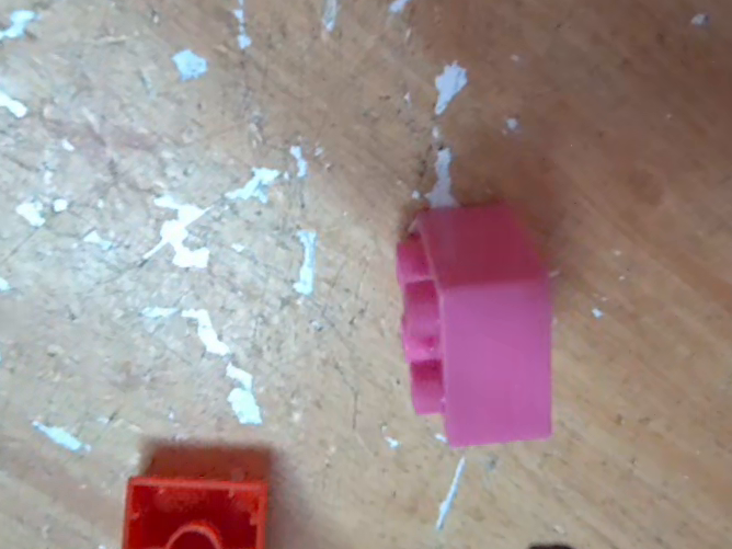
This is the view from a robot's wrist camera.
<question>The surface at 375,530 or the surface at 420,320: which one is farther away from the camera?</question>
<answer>the surface at 375,530</answer>
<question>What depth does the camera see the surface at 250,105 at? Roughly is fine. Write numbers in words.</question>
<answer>fifteen centimetres</answer>
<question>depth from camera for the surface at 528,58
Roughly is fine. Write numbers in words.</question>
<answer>fifteen centimetres</answer>
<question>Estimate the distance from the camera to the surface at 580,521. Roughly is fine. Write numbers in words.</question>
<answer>twenty centimetres</answer>
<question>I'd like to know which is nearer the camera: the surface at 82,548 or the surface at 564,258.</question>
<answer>the surface at 564,258</answer>
